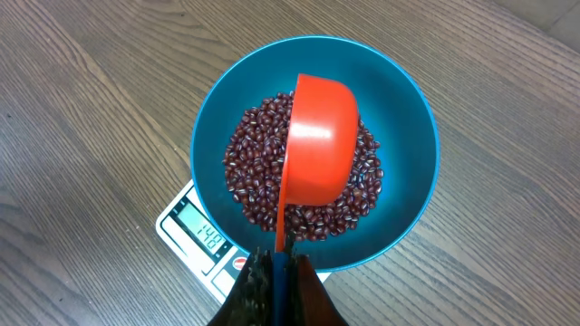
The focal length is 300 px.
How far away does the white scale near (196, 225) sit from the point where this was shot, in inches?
10.9 in
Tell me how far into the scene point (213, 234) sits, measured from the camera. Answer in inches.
10.8 in
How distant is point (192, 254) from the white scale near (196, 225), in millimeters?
25 mm
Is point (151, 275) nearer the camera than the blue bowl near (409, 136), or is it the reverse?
The blue bowl near (409, 136)
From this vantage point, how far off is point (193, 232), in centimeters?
27.7 cm
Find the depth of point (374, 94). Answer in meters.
0.240 m
